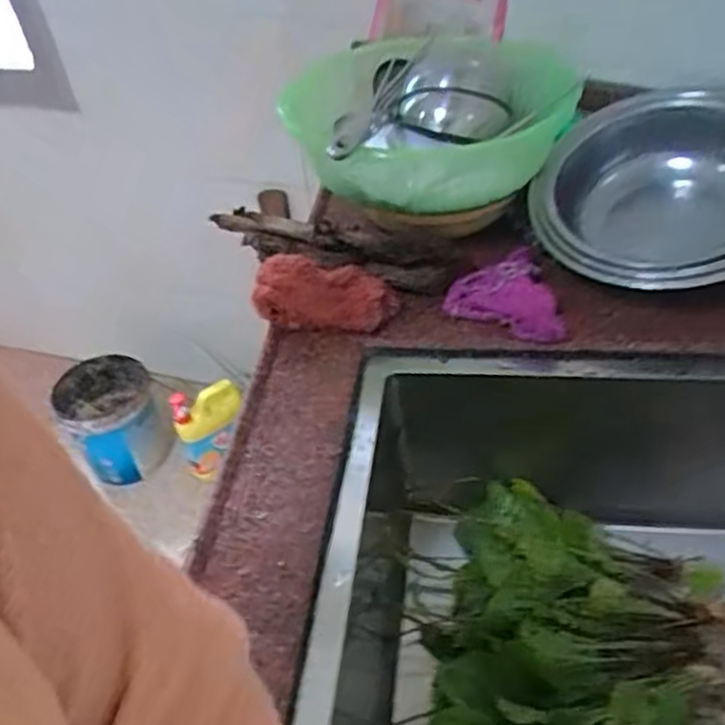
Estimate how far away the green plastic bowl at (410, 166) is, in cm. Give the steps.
Endpoints: (277, 110), (573, 116)
True span ≈ 29.7 cm
Apparent span = √((573 − 277)² + (116 − 110)²) = 296 px
Focal length ≈ 730 px
Depth = focal length × true span ÷ apparent span = 730 × 29.7 ÷ 296 = 73.2 cm
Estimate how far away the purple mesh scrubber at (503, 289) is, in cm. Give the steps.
Endpoints: (442, 305), (557, 306)
True span ≈ 11.0 cm
Apparent span = √((557 − 442)² + (306 − 305)²) = 115 px
Depth = focal length × true span ÷ apparent span = 730 × 11.0 ÷ 115 = 69.8 cm
